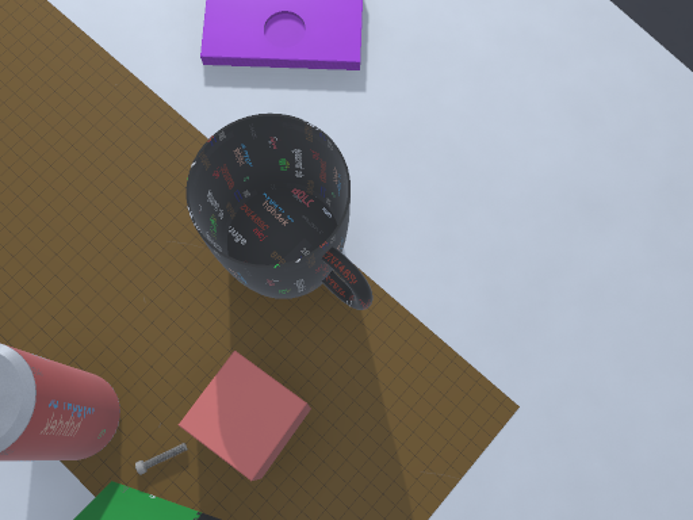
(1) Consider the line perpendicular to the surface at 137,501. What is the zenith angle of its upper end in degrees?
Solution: 65°
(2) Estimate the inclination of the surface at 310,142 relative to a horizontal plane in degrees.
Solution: 89°
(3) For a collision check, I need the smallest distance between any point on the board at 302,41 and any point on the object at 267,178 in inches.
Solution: 4 inches
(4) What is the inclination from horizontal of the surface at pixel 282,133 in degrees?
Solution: 89°
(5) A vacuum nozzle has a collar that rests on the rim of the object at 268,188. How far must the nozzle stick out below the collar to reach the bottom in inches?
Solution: 4 inches
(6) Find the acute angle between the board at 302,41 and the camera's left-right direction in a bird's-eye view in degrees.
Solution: 2°
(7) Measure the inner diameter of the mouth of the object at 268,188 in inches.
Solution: 3 inches
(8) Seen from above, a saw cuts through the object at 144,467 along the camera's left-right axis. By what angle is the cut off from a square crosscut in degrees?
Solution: 65°
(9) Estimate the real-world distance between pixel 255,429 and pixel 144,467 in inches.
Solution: 3 inches
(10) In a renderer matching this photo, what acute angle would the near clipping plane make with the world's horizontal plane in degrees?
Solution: 15°
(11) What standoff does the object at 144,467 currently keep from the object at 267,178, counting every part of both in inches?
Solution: 4 inches
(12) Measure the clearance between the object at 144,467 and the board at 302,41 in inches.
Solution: 10 inches
